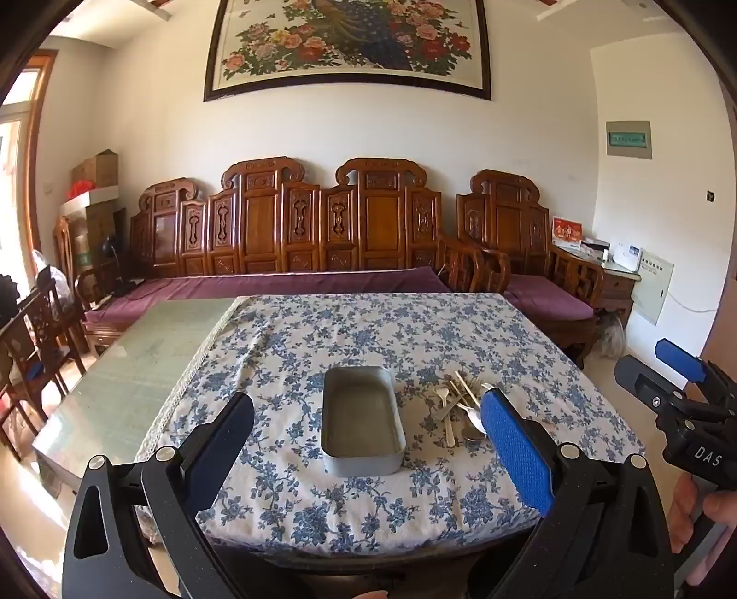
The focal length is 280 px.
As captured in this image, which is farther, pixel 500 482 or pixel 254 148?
pixel 254 148

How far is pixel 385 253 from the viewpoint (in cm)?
158.9

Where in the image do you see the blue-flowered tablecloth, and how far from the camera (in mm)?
(322,341), 710 mm

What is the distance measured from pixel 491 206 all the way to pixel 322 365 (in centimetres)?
148.8

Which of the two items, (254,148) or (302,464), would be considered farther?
(254,148)

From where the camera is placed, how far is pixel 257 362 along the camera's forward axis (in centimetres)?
61.7

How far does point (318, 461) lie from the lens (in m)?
0.394

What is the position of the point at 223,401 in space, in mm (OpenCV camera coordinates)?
(-287, 173, 490)

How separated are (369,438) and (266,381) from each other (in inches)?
10.07

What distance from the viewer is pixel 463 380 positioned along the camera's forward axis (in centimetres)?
56.8

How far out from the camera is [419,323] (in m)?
0.804

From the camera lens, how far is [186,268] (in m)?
1.525

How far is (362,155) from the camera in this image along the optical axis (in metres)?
1.466

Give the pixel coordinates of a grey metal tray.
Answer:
[363, 458]

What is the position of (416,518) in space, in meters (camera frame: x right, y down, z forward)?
(0.066, 0.277, 0.307)

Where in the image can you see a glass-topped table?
[138,369]

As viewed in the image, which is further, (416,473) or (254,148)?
(254,148)

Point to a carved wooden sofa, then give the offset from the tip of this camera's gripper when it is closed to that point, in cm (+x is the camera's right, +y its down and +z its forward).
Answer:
(322, 230), offset (-25.6, -50.3, 141.0)

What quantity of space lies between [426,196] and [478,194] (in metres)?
0.338

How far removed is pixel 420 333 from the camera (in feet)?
2.482

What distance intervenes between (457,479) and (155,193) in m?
2.147
